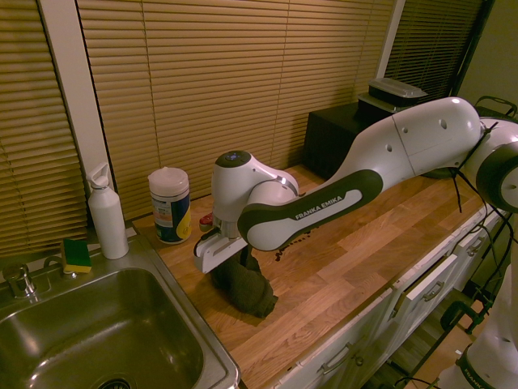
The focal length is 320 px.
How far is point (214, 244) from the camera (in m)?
0.686
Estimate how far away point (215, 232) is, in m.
0.690
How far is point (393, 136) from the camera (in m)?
0.504
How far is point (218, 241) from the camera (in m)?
0.692
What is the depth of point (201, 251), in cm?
68.1
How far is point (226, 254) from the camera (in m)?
0.736
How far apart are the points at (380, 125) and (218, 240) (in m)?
0.392
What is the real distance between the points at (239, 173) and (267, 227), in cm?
12.2
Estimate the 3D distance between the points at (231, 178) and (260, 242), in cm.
13.3
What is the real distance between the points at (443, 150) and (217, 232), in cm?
44.8
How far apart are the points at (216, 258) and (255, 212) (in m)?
0.215
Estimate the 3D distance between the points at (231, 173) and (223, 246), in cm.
19.6
